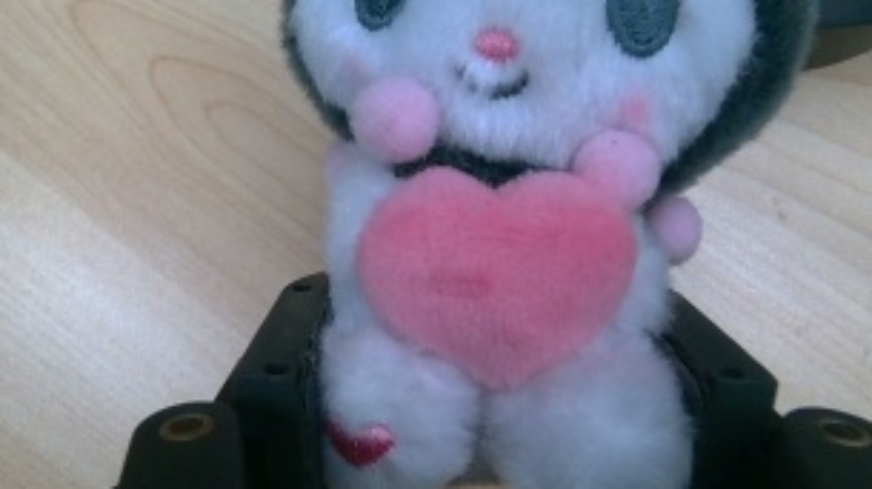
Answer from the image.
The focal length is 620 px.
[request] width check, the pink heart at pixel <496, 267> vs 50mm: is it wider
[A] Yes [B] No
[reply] B
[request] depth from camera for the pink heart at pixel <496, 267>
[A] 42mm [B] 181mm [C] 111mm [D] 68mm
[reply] D
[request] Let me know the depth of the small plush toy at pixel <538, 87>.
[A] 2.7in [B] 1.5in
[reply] A
